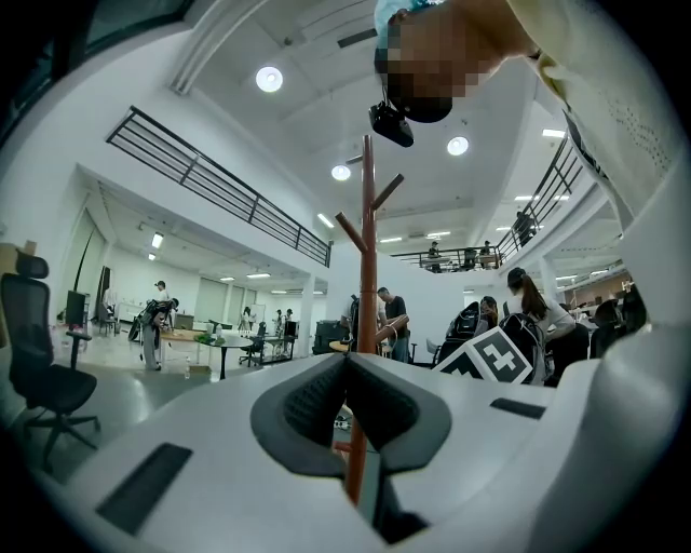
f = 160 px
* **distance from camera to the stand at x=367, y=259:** 31.6 cm
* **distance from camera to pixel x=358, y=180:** 488.4 cm
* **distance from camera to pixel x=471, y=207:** 494.0 cm
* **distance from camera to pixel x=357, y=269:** 535.9 cm
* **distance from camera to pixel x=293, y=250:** 438.2 cm
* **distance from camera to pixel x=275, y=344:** 404.1 cm
